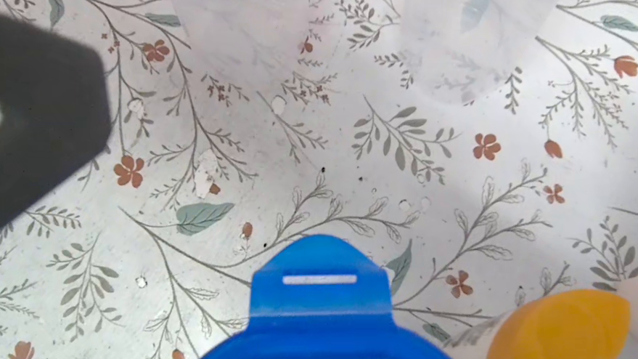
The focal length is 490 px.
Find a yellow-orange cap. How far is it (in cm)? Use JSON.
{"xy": [565, 333], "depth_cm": 14.0}
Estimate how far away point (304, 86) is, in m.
0.30
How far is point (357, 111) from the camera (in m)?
0.29
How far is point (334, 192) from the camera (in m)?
0.28
